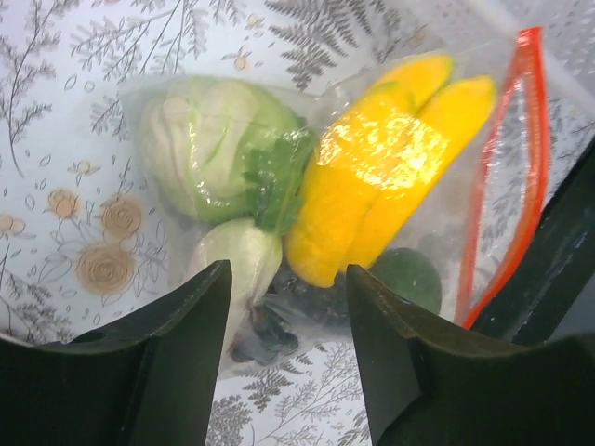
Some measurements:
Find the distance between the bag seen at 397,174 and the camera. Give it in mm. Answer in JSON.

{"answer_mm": 198}

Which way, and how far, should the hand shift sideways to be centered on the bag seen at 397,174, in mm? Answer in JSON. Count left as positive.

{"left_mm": -59}

